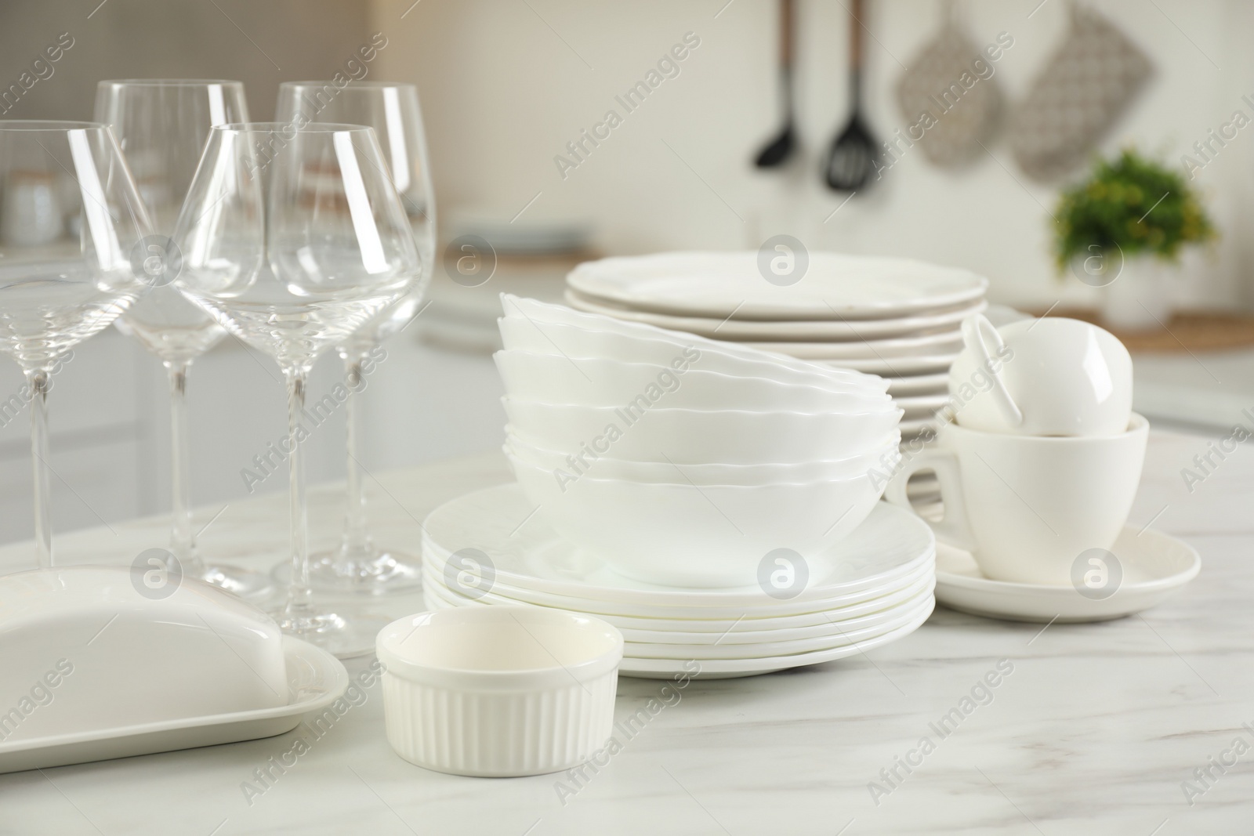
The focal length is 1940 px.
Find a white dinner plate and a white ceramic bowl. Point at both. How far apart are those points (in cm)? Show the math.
White dinner plate: at (596, 580), depth ≈ 81.7 cm
White ceramic bowl: at (701, 432), depth ≈ 76.8 cm
Difference in the image plane ≈ 7.6 cm
Depth difference = 81.7 - 76.8 = 4.9 cm
Distance = sqrt(difference in the image plane^2 + depth difference^2) = sqrt(7.6^2 + 4.9^2) = 9.0 cm
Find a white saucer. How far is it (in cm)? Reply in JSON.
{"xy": [1066, 604], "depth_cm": 85.4}
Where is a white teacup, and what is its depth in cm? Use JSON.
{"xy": [1030, 495], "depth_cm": 85.1}
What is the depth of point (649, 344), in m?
0.764
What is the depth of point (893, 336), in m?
0.964
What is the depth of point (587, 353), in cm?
78.0
